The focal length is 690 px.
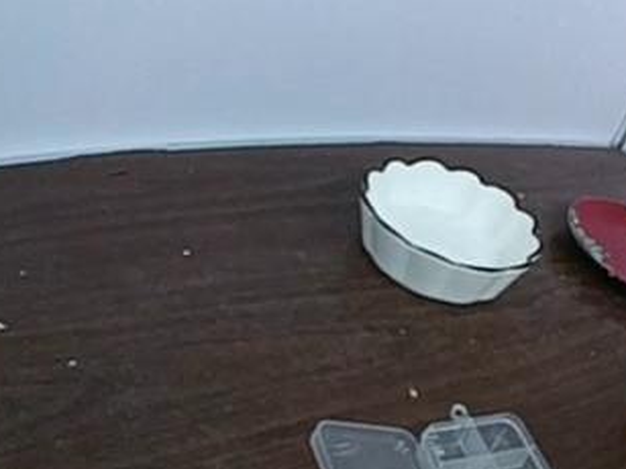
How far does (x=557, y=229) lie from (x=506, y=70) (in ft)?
0.681

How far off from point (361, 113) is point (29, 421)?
0.446m

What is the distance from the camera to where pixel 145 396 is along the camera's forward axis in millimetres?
358

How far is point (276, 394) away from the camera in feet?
1.245

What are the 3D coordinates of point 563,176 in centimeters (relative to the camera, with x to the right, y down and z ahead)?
(26.8, -6.7, 70.7)

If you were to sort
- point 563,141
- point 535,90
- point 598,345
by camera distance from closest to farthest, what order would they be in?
point 598,345, point 535,90, point 563,141

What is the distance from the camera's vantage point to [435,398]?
0.402m

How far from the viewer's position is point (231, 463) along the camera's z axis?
33.5cm

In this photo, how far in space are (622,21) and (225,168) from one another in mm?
510

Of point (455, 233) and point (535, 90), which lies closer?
point (455, 233)

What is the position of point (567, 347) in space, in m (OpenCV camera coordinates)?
(0.184, 0.080, 0.467)

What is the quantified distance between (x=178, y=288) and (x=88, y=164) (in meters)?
0.162

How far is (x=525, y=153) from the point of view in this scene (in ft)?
2.384

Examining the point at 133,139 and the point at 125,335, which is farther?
the point at 133,139

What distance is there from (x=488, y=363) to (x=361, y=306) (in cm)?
9.3

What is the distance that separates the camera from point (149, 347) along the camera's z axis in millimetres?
388

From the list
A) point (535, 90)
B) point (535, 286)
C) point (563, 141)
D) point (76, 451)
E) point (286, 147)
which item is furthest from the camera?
point (563, 141)

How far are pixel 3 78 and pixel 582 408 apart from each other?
0.490 m

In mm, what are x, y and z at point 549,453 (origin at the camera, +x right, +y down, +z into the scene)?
(141, 131, 379)

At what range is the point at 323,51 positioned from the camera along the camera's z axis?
0.611 m

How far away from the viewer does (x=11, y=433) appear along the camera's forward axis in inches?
12.63

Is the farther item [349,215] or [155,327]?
[349,215]

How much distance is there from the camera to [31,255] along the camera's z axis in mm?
431
